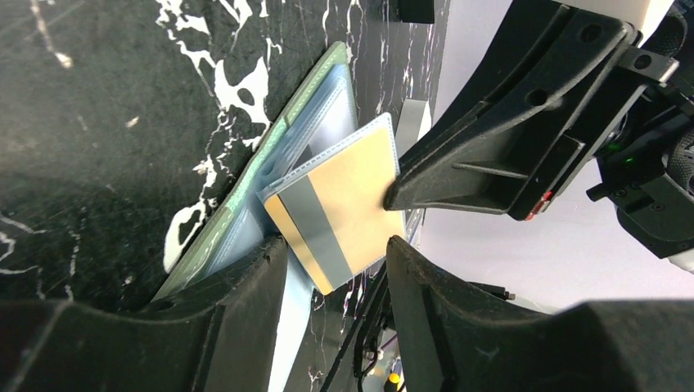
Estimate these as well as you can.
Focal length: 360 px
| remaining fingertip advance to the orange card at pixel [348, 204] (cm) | 1 |
